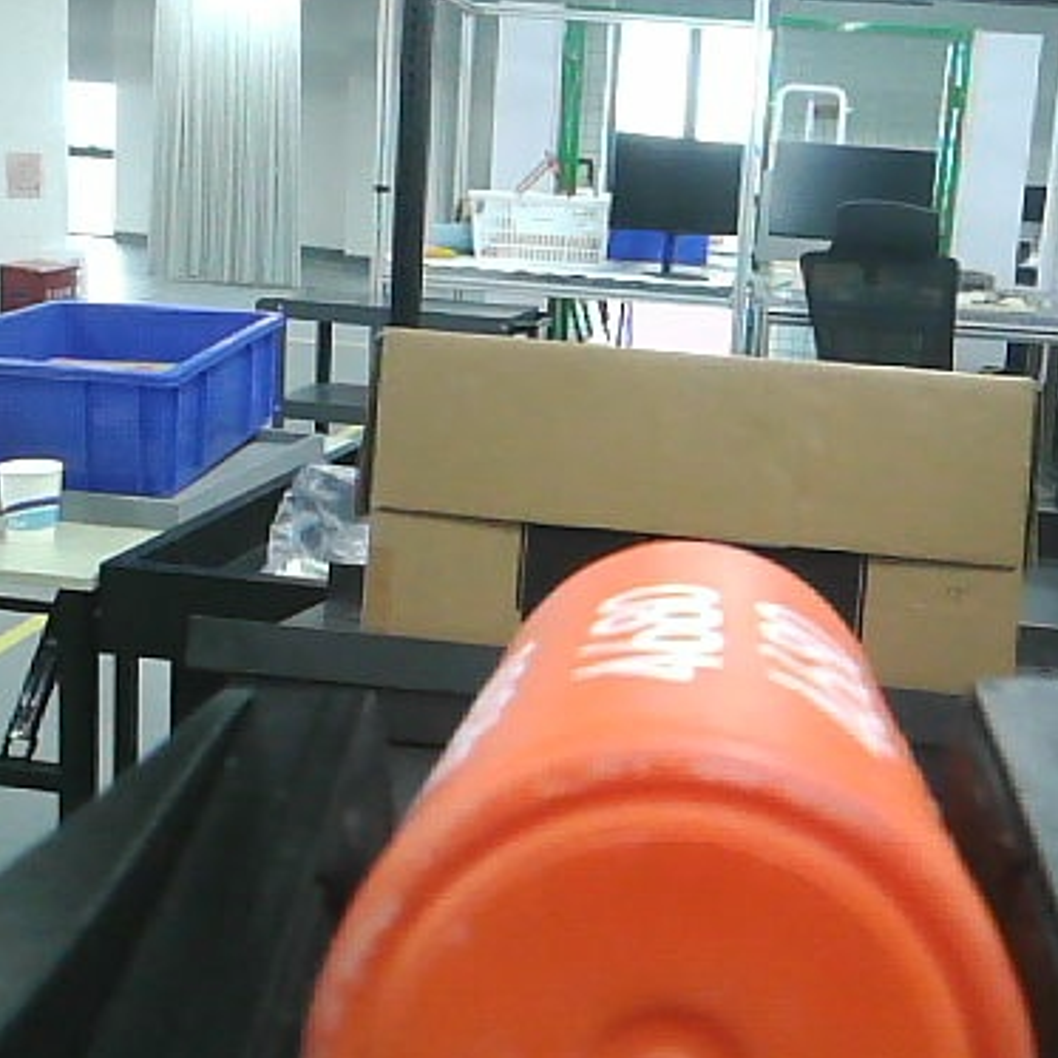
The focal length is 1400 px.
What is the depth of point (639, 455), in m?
0.96
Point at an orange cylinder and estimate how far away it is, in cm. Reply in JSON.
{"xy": [679, 892], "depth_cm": 7.8}
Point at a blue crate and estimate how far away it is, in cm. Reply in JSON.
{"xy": [83, 390], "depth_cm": 151.4}
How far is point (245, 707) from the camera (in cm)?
9.9
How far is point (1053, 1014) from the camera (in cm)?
7.6
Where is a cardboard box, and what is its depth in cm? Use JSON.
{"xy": [707, 455], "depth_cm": 95.6}
